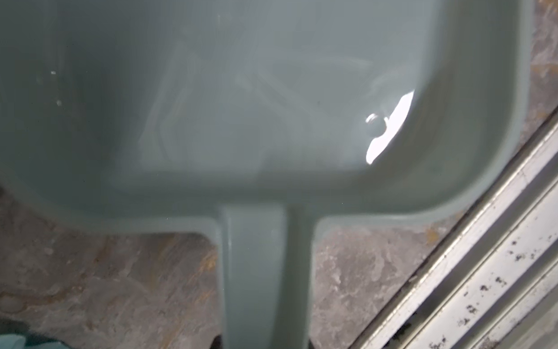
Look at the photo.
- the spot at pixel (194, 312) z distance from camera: 5 inches
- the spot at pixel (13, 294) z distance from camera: 5 inches
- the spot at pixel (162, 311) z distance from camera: 5 inches
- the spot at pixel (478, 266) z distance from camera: 6 inches
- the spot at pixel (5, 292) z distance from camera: 5 inches
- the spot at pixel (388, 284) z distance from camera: 6 inches
